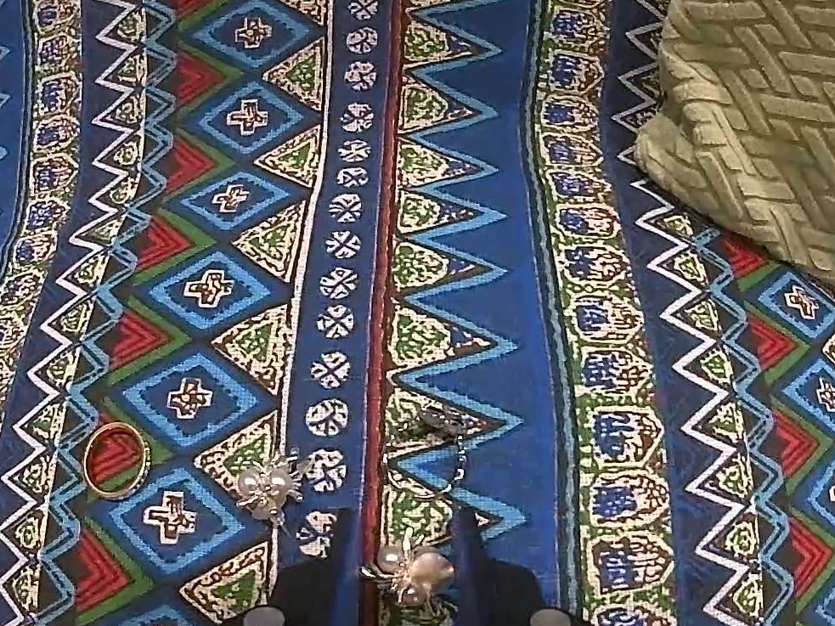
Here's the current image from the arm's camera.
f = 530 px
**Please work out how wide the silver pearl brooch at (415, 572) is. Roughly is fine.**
Something like 0.02 m.

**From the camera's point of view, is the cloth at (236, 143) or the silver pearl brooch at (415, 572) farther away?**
The cloth.

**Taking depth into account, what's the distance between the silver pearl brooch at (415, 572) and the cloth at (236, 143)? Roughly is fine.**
Best guess: 0.16 m.

